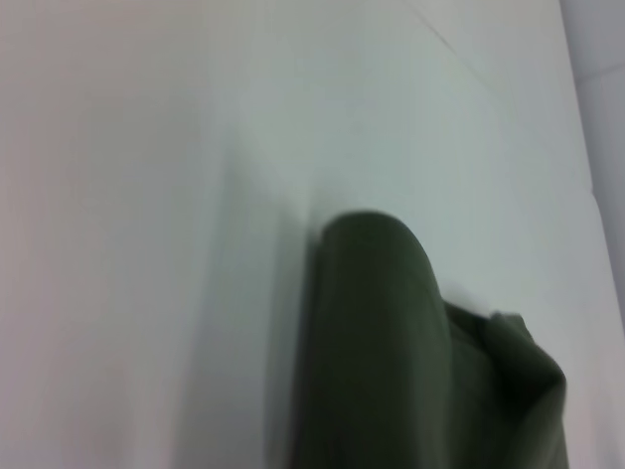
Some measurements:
- Estimate the camera's range to point (x=599, y=52). No need to be exact.
- About 888 millimetres
- Estimate the camera's range to point (x=601, y=260). No need to be exact.
- About 772 millimetres
- Estimate the camera's range to point (x=554, y=243). No need to be exact.
- About 621 millimetres
- Estimate the camera's range to point (x=61, y=205). No need to be exact.
- About 184 millimetres
